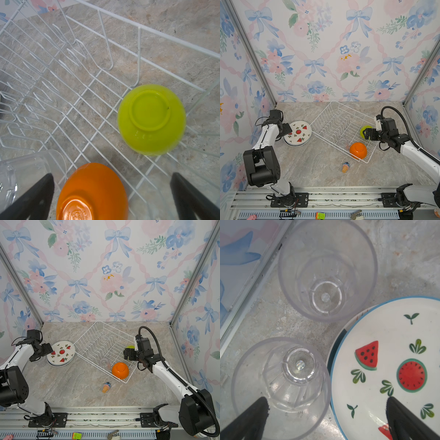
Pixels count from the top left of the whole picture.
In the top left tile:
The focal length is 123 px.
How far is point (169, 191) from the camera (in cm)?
20.2
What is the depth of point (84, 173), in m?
0.19
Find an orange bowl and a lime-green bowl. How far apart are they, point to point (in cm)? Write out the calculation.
Orange bowl: at (92, 190), depth ≈ 16.6 cm
Lime-green bowl: at (151, 117), depth ≈ 16.1 cm
Offset in the image plane ≈ 12.0 cm
Depth offset = 16.6 - 16.1 = 0.5 cm
Total distance = sqrt(offset in the image plane^2 + depth offset^2) = sqrt(12.0^2 + 0.5^2) = 12.0 cm
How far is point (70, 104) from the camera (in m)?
0.31
